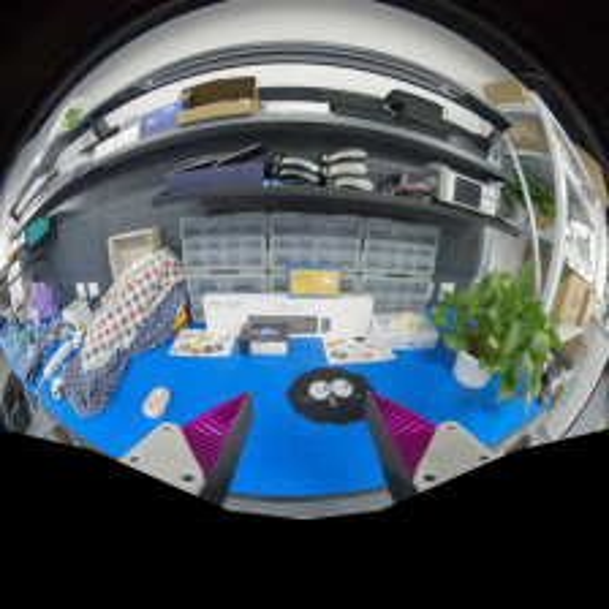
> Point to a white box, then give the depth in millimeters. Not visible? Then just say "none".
(x=357, y=311), 747 millimetres
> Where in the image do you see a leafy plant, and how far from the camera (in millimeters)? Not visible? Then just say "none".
(x=507, y=333), 401 millimetres
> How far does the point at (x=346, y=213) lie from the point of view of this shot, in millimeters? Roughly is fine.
830 millimetres.
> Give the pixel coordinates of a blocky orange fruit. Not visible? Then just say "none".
none
